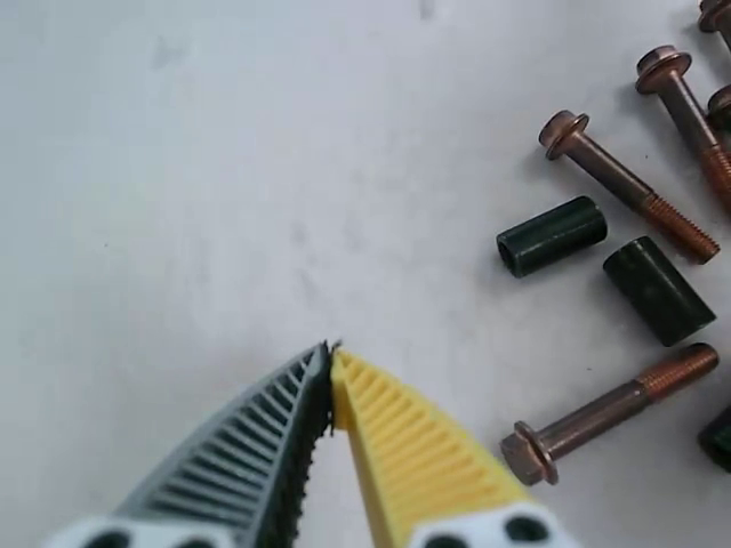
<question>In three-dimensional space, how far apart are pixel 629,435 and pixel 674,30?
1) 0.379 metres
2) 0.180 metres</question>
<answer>2</answer>
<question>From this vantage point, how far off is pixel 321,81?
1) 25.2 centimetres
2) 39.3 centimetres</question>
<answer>1</answer>
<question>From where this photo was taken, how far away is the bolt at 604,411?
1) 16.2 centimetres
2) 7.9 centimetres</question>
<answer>1</answer>
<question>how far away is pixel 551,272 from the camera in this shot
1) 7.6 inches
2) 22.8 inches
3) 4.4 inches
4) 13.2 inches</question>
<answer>1</answer>
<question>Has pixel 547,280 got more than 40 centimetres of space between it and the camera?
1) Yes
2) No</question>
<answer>2</answer>
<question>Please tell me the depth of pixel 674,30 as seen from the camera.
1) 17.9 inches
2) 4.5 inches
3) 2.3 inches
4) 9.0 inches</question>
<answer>4</answer>
